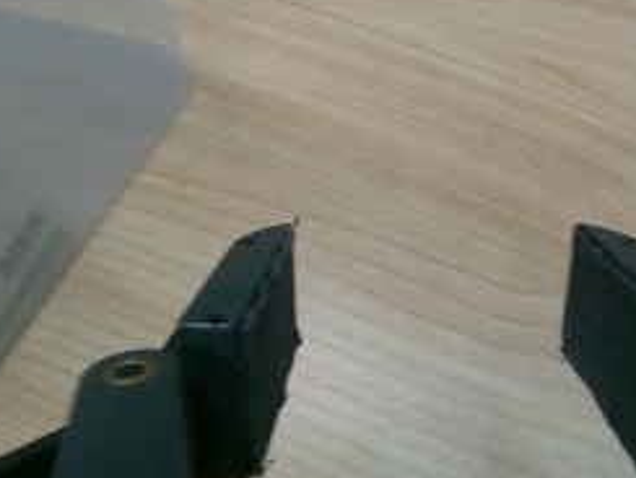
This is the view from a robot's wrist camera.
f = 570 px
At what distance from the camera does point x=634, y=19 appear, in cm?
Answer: 21.4 cm
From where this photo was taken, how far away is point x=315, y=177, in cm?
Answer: 19.4 cm
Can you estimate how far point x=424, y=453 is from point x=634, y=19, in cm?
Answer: 18.9 cm
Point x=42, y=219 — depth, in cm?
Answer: 17.2 cm
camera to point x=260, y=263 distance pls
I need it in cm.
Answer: 8.9 cm
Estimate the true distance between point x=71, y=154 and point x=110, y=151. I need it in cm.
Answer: 1.5 cm
